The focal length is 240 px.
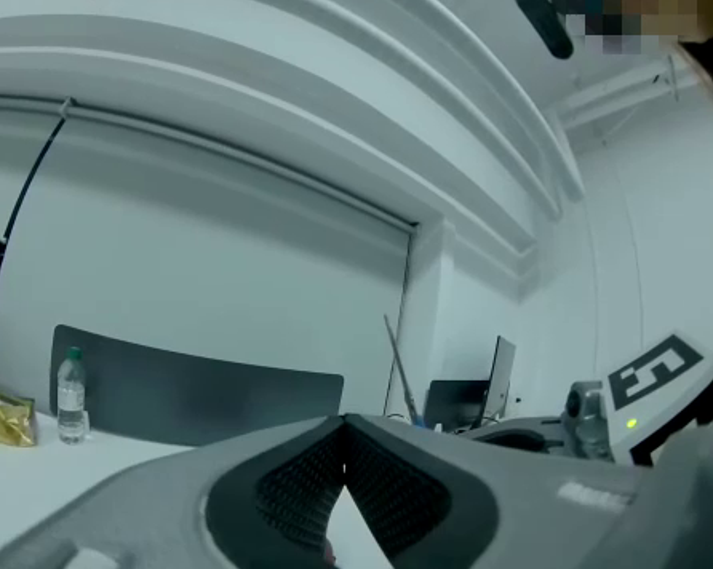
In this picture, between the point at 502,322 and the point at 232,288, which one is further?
the point at 502,322

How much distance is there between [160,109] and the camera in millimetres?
662

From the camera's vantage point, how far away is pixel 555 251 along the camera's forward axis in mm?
1574

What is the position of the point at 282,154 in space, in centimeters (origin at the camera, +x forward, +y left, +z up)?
(93.2, 31.0, 55.6)

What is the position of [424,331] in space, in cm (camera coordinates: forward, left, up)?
(109.5, -32.0, -22.0)

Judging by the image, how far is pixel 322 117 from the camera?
916 mm

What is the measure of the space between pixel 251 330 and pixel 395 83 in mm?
1335

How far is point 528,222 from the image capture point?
163.5 centimetres

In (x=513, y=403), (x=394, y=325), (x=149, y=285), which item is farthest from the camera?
(x=513, y=403)

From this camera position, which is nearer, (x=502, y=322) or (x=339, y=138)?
(x=339, y=138)

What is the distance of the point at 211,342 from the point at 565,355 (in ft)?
6.77

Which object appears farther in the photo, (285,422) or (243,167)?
(243,167)

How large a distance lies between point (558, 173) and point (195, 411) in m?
1.77

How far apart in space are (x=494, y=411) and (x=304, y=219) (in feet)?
4.10

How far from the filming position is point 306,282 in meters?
1.00

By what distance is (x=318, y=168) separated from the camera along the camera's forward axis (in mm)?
1007

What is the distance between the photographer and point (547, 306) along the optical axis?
59.83 inches

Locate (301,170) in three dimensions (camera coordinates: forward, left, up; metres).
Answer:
(1.024, 0.246, 0.520)

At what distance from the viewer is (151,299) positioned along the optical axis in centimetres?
68.4

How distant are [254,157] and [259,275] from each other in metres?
0.51

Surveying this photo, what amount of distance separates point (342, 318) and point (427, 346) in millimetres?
408

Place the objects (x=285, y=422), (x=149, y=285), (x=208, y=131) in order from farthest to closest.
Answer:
(x=208, y=131), (x=149, y=285), (x=285, y=422)

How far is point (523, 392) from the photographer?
4.759 ft
